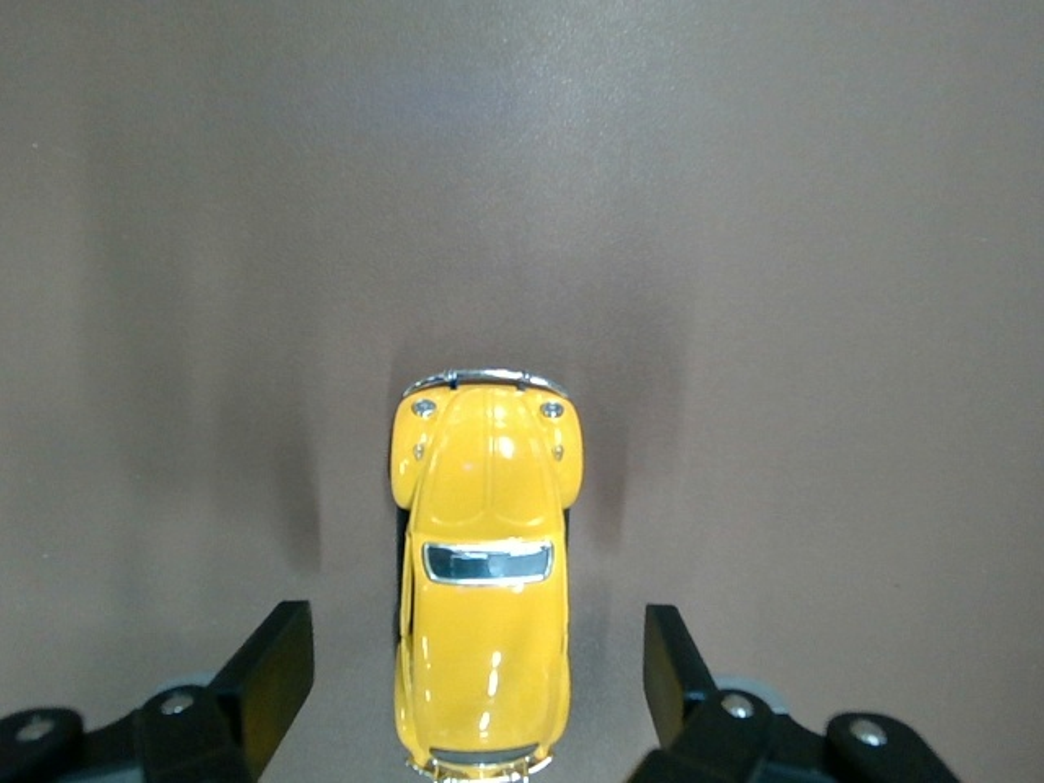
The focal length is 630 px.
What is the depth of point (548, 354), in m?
0.17
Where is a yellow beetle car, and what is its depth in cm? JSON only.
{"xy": [486, 444], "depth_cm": 14.4}
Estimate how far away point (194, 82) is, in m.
0.15
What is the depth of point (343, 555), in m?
0.17
